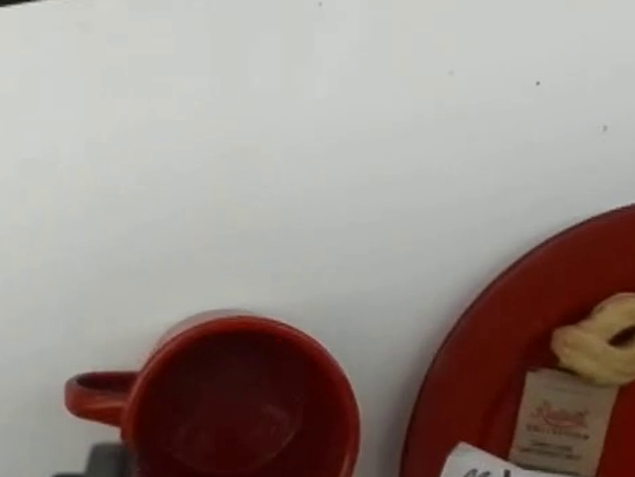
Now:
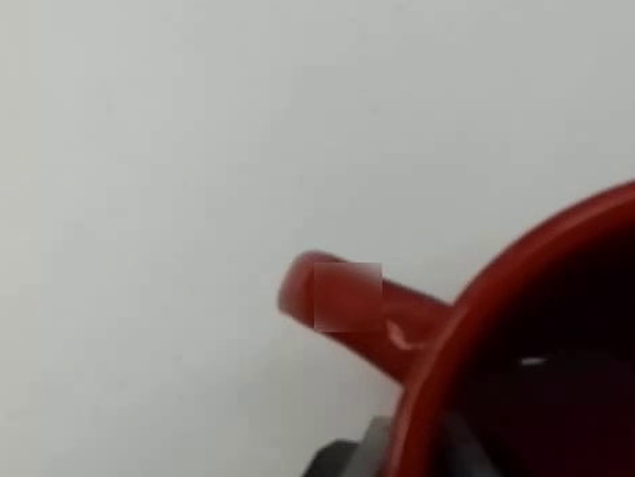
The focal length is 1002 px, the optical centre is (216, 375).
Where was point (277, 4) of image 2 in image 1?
[57, 181]
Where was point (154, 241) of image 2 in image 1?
out of view
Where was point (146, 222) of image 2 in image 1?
out of view
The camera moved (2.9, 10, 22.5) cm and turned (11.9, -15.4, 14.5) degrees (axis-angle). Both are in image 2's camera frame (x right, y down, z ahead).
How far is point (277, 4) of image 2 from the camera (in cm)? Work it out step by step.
Match in image 1: (57, 181)
Lens distortion: small
Without the rotation = (57, 181) rotated by (-11.9, 15.4, -14.5) degrees = (310, 402)
Shift in y = 402 − 4 = 398 px
Pixels from centre = 402 − 375 = 27 px
Depth = (focal length × move down − pixels from centre × move ahead) / shift = (1002 × 10 − 27 × 22.5) / 398 = (10020 − 607.5) / 398 = 9412.5 / 398 = 23.6 cm
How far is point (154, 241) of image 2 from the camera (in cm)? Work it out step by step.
Match in image 1: out of view, so can't triangulate
Depth by eye ≈ 23.9 cm
